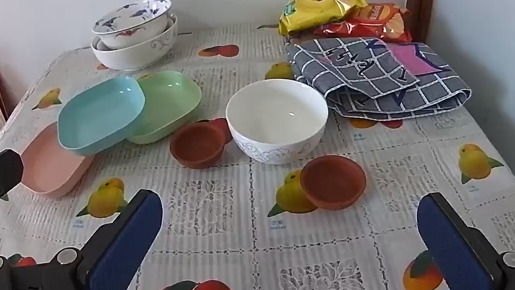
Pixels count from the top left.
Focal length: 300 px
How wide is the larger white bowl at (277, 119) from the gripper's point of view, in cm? 12cm
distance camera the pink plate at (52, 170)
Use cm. 34cm
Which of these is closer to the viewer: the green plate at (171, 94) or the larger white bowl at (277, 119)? the larger white bowl
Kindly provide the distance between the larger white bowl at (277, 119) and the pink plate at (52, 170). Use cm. 35cm
